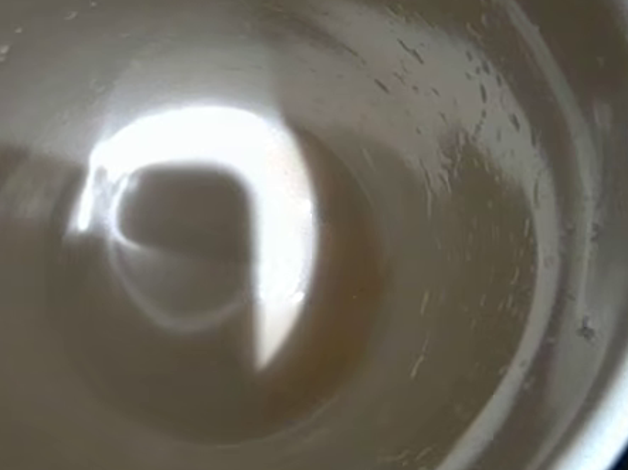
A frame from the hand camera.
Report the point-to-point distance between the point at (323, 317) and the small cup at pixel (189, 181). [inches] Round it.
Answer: 1 in
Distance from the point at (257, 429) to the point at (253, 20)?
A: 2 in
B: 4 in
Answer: A: 2 in
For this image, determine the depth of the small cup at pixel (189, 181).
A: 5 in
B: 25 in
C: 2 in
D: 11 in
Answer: A: 5 in
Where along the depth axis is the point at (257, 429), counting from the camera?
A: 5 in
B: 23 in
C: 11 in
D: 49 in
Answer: A: 5 in
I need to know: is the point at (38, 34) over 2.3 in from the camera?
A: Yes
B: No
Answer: A: Yes
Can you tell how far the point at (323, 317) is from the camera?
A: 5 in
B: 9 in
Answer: A: 5 in
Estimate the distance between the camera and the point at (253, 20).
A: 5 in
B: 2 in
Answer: A: 5 in
